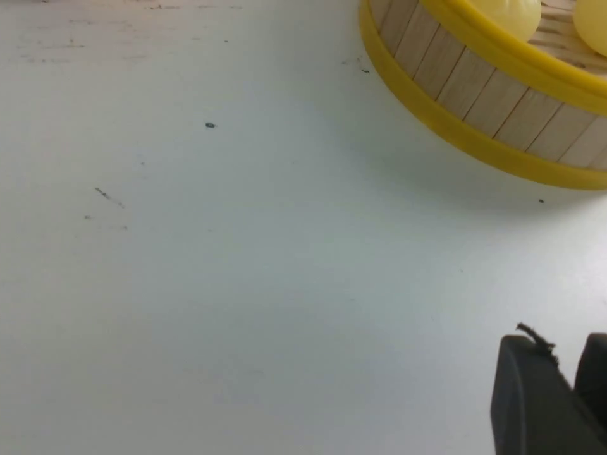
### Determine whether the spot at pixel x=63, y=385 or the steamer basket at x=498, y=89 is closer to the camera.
the spot at pixel x=63, y=385

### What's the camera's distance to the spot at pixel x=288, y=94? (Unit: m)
0.305 m

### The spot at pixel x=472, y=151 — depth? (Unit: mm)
313 mm

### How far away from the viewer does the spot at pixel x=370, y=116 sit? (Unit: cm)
31.2 cm

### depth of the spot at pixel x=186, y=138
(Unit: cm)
26.9 cm

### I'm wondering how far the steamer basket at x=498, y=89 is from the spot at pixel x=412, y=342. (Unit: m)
0.136 m

